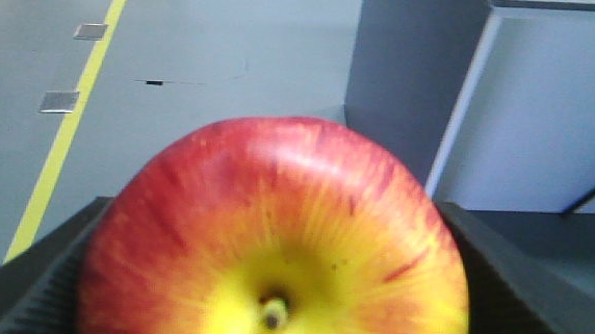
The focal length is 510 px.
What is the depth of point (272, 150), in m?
0.09
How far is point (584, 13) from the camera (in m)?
0.76
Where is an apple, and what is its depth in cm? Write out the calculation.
Position in the image: (274, 245)
Edges: (88, 246), (455, 246)
Span in pixels = 455 - 88 = 367 px
Actual span: about 6.3 cm
Distance = focal length * actual span / span in pixels = 510 * 6.3 / 367 = 8.8 cm
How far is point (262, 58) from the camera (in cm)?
209.9
